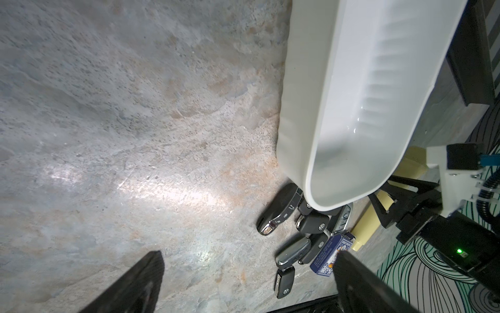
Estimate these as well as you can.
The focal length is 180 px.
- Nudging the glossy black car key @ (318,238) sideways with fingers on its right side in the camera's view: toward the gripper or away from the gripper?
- toward the gripper
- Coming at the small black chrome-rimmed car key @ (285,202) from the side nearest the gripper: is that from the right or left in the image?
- left
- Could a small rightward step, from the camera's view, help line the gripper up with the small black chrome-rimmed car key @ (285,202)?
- yes
